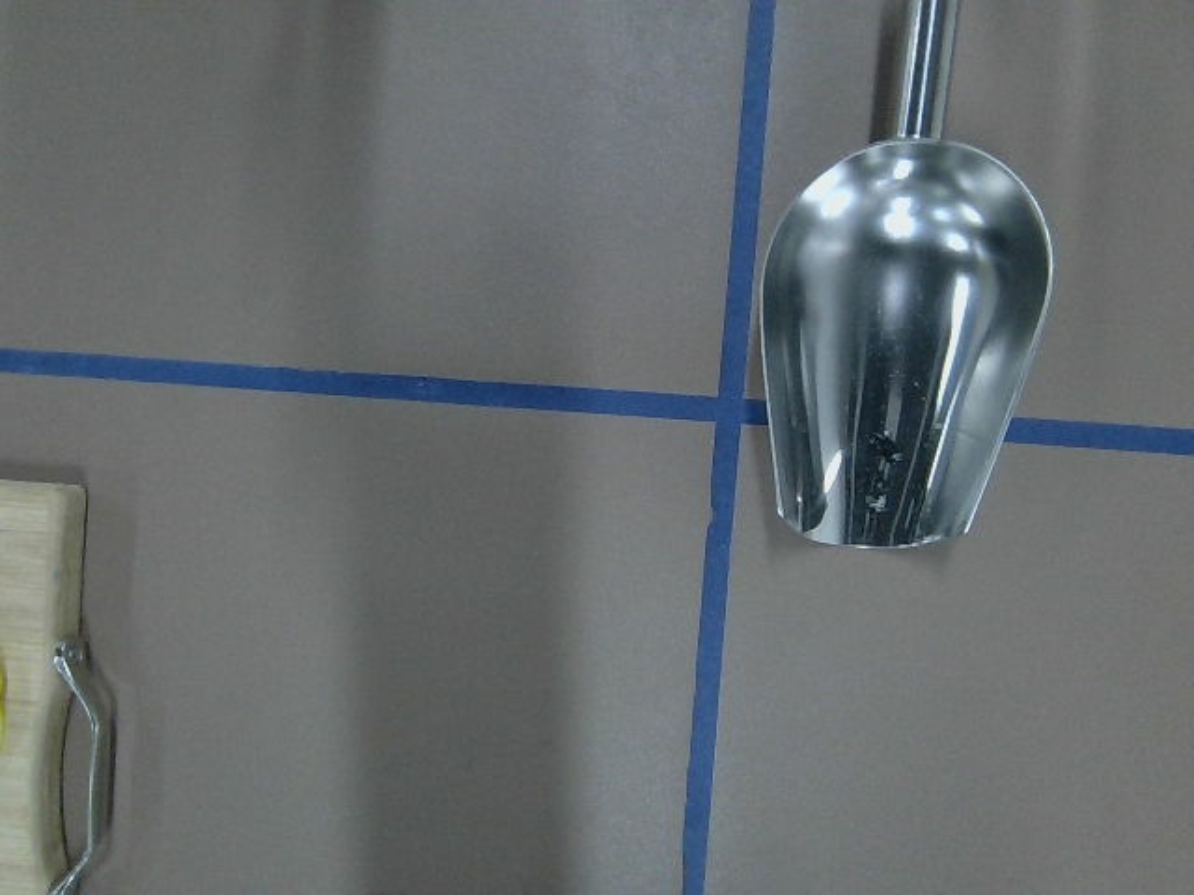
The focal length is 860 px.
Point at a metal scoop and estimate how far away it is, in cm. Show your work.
Position in the image: (909, 261)
Edges: (765, 273), (1051, 273)
Size in pixels = 1051 − 765 = 286 px
Real size ≈ 9.3 cm
Distance from the camera = focal length × real size ÷ size in pixels = 860 × 9.3 ÷ 286 = 28.0 cm
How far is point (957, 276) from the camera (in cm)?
28.6
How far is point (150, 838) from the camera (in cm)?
35.7
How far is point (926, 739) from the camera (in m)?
0.335
